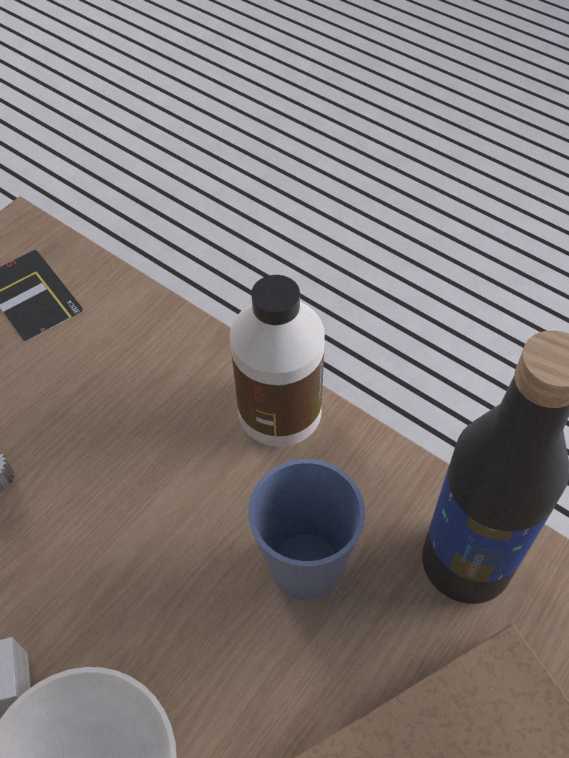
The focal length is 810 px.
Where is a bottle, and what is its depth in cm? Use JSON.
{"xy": [503, 479], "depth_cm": 40.3}
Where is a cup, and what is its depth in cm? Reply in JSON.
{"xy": [306, 525], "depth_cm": 54.2}
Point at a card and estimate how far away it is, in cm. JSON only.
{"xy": [34, 296], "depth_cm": 67.8}
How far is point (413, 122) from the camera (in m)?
1.921
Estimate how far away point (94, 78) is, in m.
2.035
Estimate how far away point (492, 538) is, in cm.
44.2
